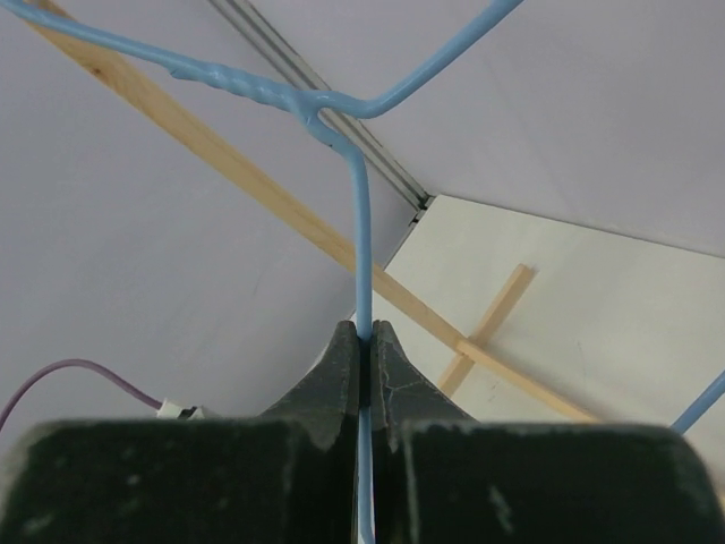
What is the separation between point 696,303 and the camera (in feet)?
1.639

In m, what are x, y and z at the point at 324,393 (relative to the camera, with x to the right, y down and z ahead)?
(-0.007, 0.022, 0.089)

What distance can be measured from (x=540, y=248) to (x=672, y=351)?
0.225 metres

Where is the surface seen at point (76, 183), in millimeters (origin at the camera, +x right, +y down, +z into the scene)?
(-391, -122, 673)

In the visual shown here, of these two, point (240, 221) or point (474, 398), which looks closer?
point (474, 398)

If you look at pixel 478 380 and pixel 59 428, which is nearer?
pixel 59 428

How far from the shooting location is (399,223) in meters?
0.964

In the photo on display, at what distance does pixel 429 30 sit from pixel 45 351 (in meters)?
0.676

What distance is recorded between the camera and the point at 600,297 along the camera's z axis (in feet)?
1.883

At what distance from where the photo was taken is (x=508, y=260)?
27.51 inches

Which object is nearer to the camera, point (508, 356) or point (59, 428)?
point (59, 428)

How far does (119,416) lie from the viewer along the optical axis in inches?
31.25

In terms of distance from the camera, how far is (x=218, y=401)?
876mm

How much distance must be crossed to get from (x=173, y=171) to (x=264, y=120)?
0.527 ft

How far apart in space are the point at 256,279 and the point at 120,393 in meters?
0.281

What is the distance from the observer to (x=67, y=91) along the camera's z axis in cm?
63.9

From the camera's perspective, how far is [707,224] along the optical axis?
478 millimetres
